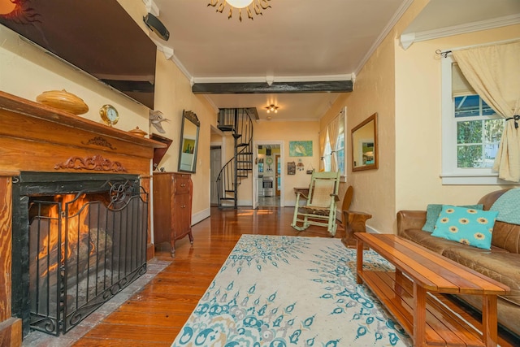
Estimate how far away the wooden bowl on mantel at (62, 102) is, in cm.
106.7
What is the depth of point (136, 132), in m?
1.68
